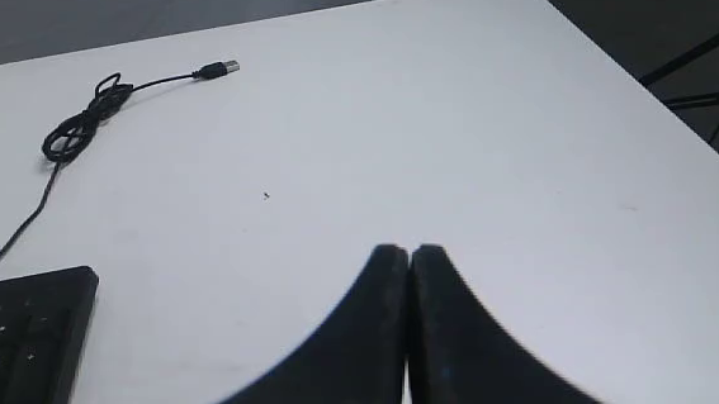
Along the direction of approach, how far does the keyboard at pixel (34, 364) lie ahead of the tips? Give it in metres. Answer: 0.147
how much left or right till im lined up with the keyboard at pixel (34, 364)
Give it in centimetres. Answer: left 17.5
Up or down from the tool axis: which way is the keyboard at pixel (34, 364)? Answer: down
